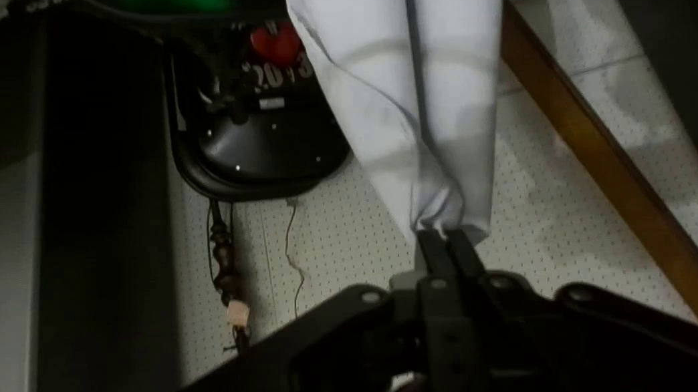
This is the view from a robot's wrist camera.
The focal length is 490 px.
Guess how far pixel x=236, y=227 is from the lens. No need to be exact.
Roughly 1.5 meters.
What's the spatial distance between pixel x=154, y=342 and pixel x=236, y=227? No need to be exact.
Roughly 0.4 meters in a straight line.
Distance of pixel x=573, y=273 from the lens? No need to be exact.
Its depth is about 1.4 meters.
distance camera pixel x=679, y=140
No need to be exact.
Its depth is about 1.5 meters.
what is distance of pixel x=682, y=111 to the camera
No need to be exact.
It's about 1.4 meters away.
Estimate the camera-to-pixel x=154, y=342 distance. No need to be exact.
That's 1.2 meters.
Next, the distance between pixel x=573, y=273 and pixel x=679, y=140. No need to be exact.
Approximately 0.5 meters.
